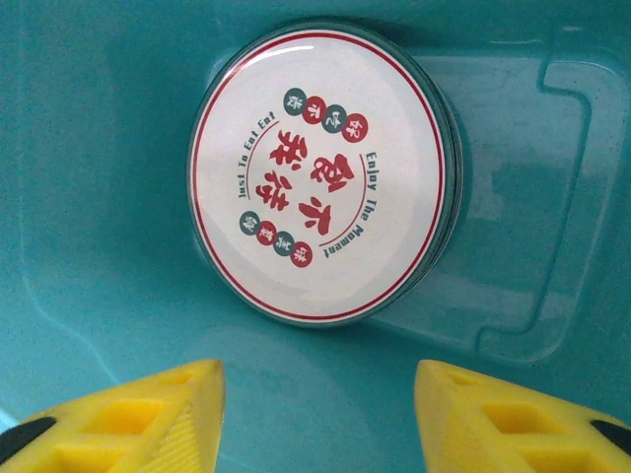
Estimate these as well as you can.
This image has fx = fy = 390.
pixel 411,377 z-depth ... 8.3 inches
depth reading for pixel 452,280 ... 9.5 inches
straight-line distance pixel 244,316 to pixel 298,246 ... 2.4 inches
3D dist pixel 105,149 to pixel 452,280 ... 9.6 inches
